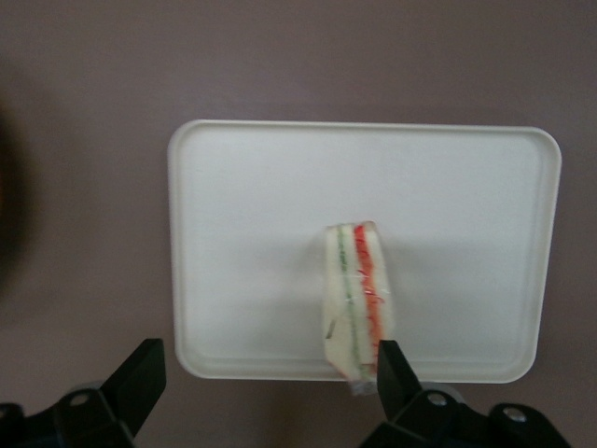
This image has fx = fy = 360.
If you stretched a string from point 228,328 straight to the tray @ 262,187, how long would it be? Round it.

15 centimeters.

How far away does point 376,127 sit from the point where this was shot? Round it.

35 centimeters.

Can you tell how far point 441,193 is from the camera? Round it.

36 centimeters.

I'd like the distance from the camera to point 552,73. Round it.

34 centimeters.

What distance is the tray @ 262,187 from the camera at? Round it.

36 centimeters.

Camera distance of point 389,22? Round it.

34 centimeters.

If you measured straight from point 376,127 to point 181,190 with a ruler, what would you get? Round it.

20 centimeters.

